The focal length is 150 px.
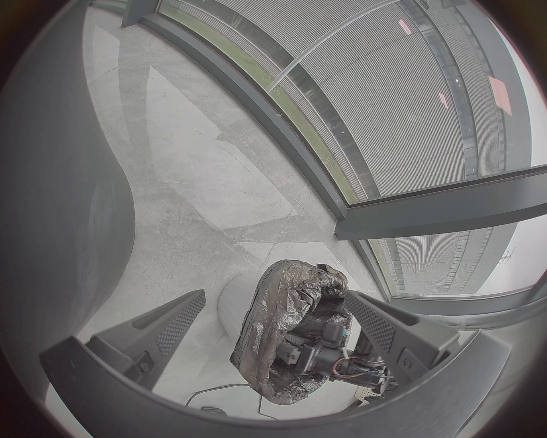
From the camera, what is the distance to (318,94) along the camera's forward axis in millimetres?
368

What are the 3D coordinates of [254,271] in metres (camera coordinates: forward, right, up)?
(0.399, -0.053, -0.145)

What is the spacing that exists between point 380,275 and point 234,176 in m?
1.26

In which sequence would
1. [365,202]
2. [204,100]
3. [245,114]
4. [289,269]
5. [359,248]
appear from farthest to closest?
[359,248] > [365,202] > [245,114] > [204,100] > [289,269]

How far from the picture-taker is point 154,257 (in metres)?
0.26

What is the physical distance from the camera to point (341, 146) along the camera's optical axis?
19.00 inches

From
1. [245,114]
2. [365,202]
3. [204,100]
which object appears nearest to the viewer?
[204,100]

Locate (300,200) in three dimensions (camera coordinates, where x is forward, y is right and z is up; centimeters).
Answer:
(55.1, 10.6, 7.2)

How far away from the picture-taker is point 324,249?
0.61 metres

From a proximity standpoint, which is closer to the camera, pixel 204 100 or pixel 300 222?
pixel 204 100

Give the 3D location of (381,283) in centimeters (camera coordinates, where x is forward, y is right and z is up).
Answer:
(101.7, 92.4, -54.2)

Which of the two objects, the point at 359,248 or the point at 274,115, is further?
the point at 359,248

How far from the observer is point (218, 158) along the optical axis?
0.36 metres

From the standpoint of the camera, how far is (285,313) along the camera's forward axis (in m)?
0.15

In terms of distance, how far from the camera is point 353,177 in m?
0.56

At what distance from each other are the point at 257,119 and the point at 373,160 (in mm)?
440

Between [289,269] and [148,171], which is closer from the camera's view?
[289,269]

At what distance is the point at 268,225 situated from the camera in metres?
0.45

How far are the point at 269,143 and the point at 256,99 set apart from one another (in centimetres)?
15.6

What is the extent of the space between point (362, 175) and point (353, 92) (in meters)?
0.32

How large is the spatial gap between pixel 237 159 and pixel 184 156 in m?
0.14

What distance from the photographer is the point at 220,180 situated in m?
0.36

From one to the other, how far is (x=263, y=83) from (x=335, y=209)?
0.59 m
